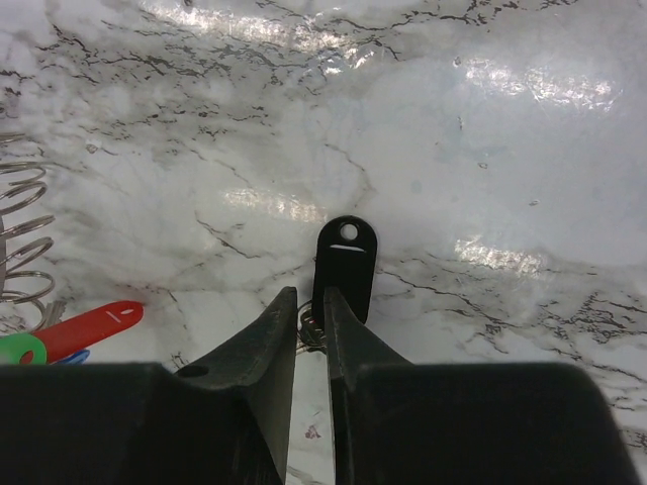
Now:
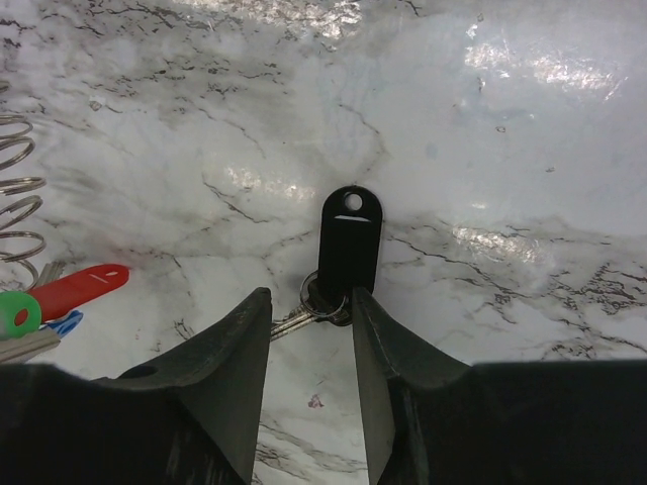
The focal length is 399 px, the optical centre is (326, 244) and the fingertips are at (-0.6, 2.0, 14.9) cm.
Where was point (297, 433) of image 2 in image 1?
[296, 465]
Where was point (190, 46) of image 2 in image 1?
[181, 92]
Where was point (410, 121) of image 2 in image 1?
[395, 159]
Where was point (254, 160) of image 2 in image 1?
[245, 198]
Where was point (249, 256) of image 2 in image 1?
[242, 290]
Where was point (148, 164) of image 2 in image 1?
[143, 203]
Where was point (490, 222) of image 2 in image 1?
[478, 255]
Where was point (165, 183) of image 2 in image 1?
[160, 221]
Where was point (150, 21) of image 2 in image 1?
[142, 69]
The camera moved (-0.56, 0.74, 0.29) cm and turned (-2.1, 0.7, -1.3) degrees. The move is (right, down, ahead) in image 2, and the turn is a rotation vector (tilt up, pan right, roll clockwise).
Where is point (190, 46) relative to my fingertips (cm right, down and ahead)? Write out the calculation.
In image 1: (181, 92)
Lens distortion: small
With the camera's turn undone = (181, 92) rotated by (2.1, -0.7, 1.3) degrees = (177, 71)
Shift in y = 71 − 46 = 25 px
Pixels from centre = 71 − 244 = -173 px
Depth = (focal length × move down − pixels from centre × move ahead) / shift = (399 × 0.74 − (-173) × 0.29) / 25 = (295.26 − (-50.17)) / 25 = 345.43 / 25 = 13.8 cm
Right of the camera = (x − centre x) × depth / focal length = (190 − 326) × 13.8 / 399 = -4.7 cm
Down from the camera = (y − centre y) × depth / focal length = (46 − 244) × 13.8 / 399 = -6.8 cm
From the fingertips = (right, down, depth) − fingertips = (-4.7, -6.8, 13.8) − (-0.6, 2.0, 14.9) = (-4.1, -8.8, -1.1) cm
Would the fingertips close on that exact spot? no
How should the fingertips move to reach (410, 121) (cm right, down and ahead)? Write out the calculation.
In image 1: (395, 159)
Lens distortion: small
With the camera's turn undone = (395, 159) rotated by (2.1, -0.7, 1.3) degrees = (393, 145)
Shift in y = 145 − 121 = 24 px
Pixels from centre = 145 − 244 = -99 px
Depth = (focal length × move down − pixels from centre × move ahead) / shift = (399 × 0.74 − (-99) × 0.29) / 24 = (295.26 − (-28.71)) / 24 = 323.97 / 24 = 13.5 cm
Right of the camera = (x − centre x) × depth / focal length = (410 − 326) × 13.5 / 399 = 2.8 cm
Down from the camera = (y − centre y) × depth / focal length = (121 − 244) × 13.5 / 399 = -4.2 cm
From the fingertips = (right, down, depth) − fingertips = (2.8, -4.2, 13.5) − (-0.6, 2.0, 14.9) = (3.4, -6.2, -1.4) cm
Would the fingertips close on that exact spot? no
